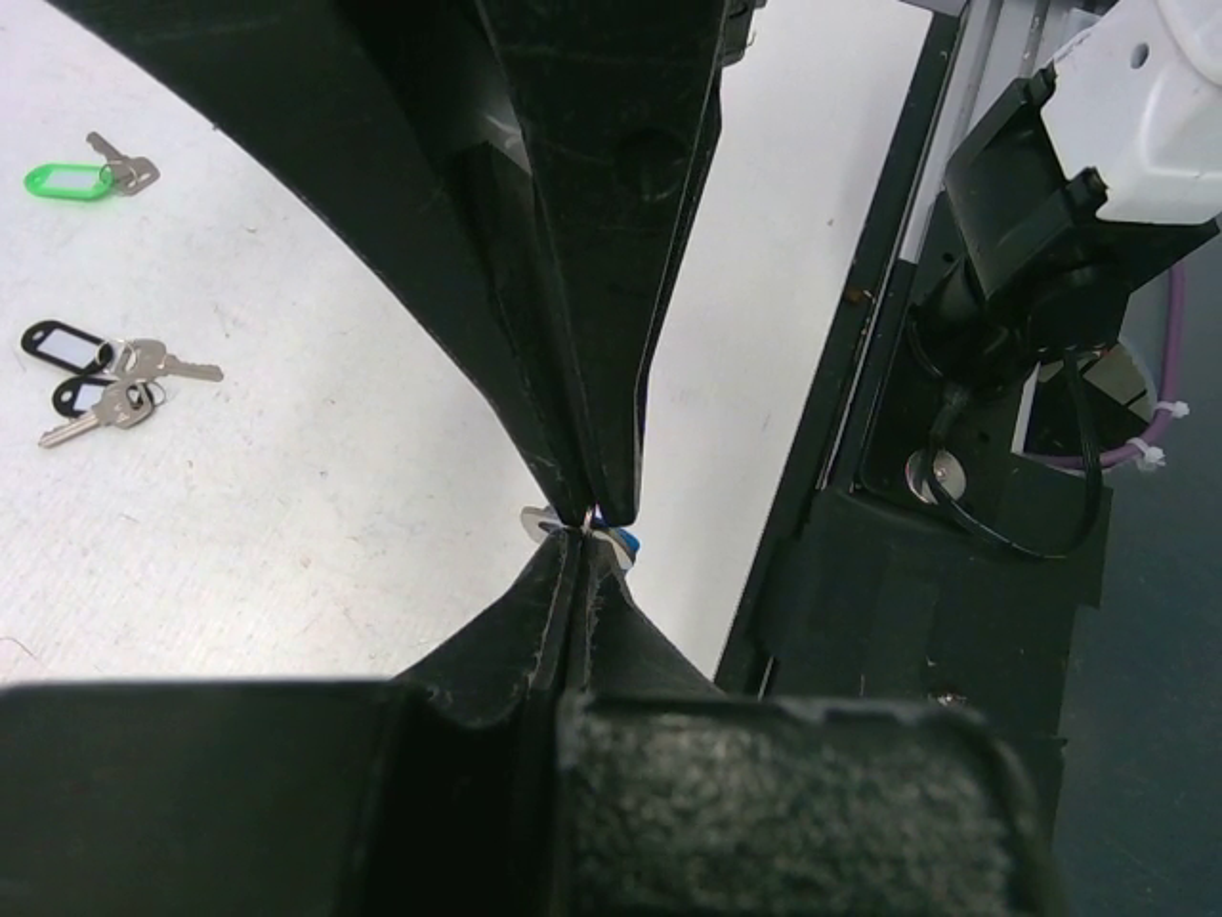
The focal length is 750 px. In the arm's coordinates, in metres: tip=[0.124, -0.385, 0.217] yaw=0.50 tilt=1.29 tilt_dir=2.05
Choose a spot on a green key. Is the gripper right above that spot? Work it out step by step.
Green key: pixel (58, 180)
Going straight down, the gripper lands at: (581, 553)
Gap right in the image ≈ -0.293 m
Gap up in the image ≈ 0.260 m
Image right, in the arm's axes = (cos(yaw), sin(yaw)) = (cos(0.50), sin(0.50)) = (0.878, 0.479)
Image up, in the arm's axes = (-sin(yaw), cos(yaw)) = (-0.479, 0.878)
Move = gap right × image right + gap up × image up = -0.293 × (0.878, 0.479) + 0.260 × (-0.479, 0.878) = (-0.382, 0.088) m
Goal = tip + move = (0.124, -0.385) + (-0.382, 0.088) = (-0.258, -0.297) m
Length of the move = √((-0.382)² + 0.088²) = 0.392 m
Lined up (within 0.02 m)? 0.392 ≥ 0.02, so no
